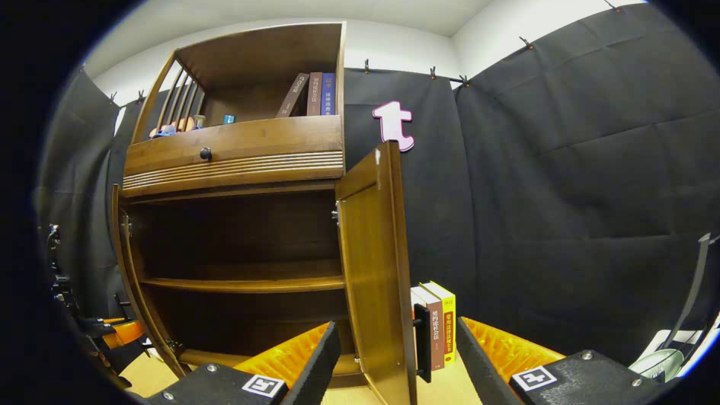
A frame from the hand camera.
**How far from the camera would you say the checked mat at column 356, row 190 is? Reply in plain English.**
I can't spot any checked mat.

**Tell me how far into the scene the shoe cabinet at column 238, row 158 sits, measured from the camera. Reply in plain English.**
The camera is separated from the shoe cabinet at column 238, row 158 by 46.1 centimeters.

